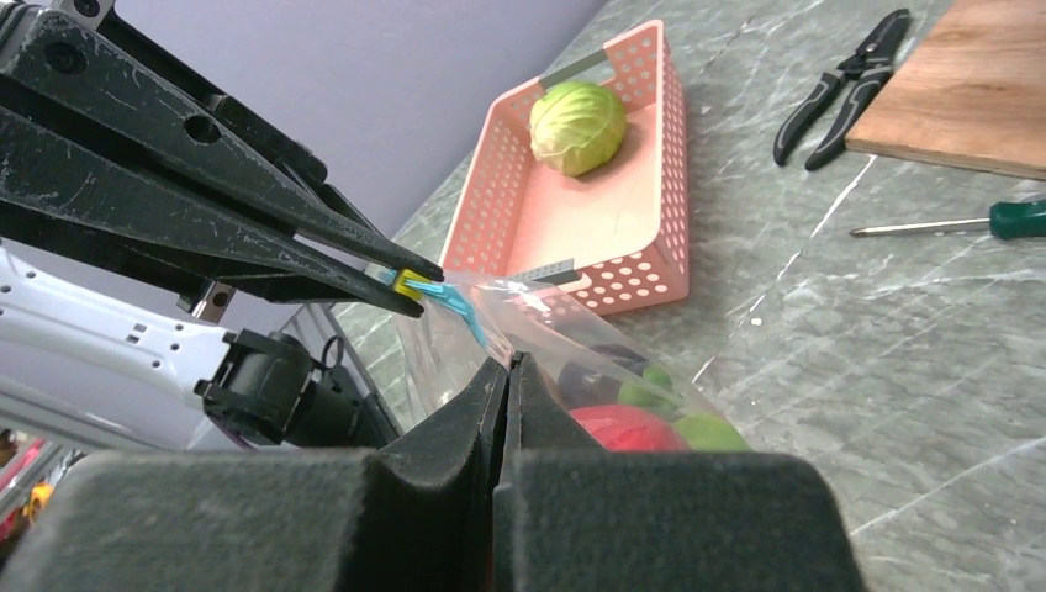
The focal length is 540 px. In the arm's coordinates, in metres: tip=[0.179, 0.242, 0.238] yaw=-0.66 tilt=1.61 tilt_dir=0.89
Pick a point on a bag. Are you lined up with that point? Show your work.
Bag: pixel (491, 317)
Spot straight below the gripper: (751, 567)
Error right in the picture: about -0.008 m
Error up in the picture: about 0.020 m
Picture right, in the arm's axes = (cos(yaw), sin(yaw)) = (cos(-0.66), sin(-0.66)) = (0.790, -0.613)
Picture up, in the arm's axes = (-sin(yaw), cos(yaw)) = (0.613, 0.790)
Move = error right * picture right + error up * picture up = -0.008 * (0.790, -0.613) + 0.020 * (0.613, 0.790) = (0.006, 0.021) m
Target = tip + move = (0.179, 0.242) + (0.006, 0.021) = (0.185, 0.263) m
Length of the move = sqrt(0.006^2 + 0.021^2) = 0.022 m
Lined up (within 0.02 m)? 0.022 >= 0.02, so no
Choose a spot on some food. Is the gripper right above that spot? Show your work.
Food: pixel (579, 123)
Spot straight below the gripper: (751, 567)
Error right in the picture: about -0.038 m
Error up in the picture: about 0.380 m
Picture right, in the arm's axes = (cos(yaw), sin(yaw)) = (cos(-0.66), sin(-0.66)) = (0.790, -0.613)
Picture up, in the arm's axes = (-sin(yaw), cos(yaw)) = (0.613, 0.790)
Move = error right * picture right + error up * picture up = -0.038 * (0.790, -0.613) + 0.380 * (0.613, 0.790) = (0.203, 0.323) m
Target = tip + move = (0.179, 0.242) + (0.203, 0.323) = (0.382, 0.565) m
Length of the move = sqrt(0.203^2 + 0.323^2) = 0.381 m
Lined up (within 0.02 m)? 0.381 >= 0.02, so no
